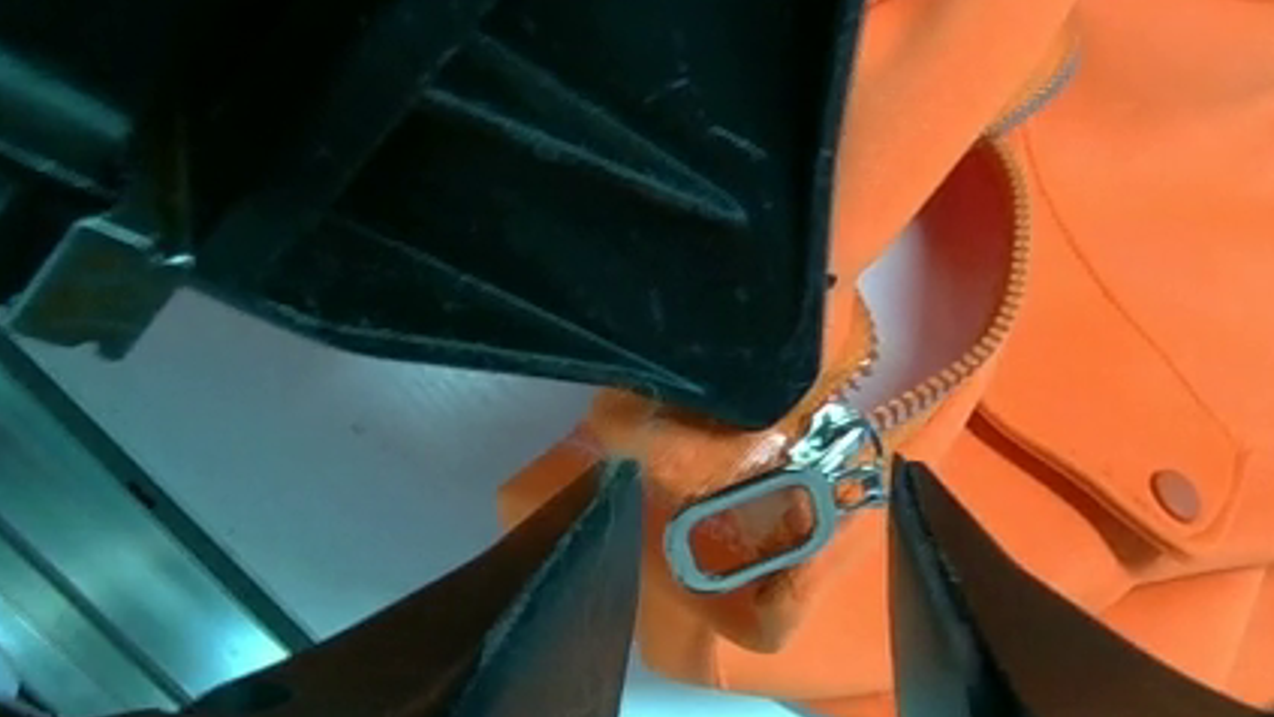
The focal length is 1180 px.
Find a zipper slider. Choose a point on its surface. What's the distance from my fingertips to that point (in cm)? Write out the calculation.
Where the fingertips would meet: pixel (760, 490), depth: about 14.9 cm
Zipper slider: pixel (832, 468), depth: about 16.3 cm
Ahead = object depth - fingertip depth = 16.3 - 14.9 = 1.4 cm
Right of the fingertips: about 0.9 cm
Down from the fingertips: about -0.1 cm
Total distance = sqrt(ahead^2 + right^2 + down^2) = sqrt(1.4^2 + 0.9^2 + (-0.1)^2) = 1.7 cm
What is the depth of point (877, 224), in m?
0.161
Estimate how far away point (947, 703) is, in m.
0.087
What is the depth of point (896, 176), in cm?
16.4
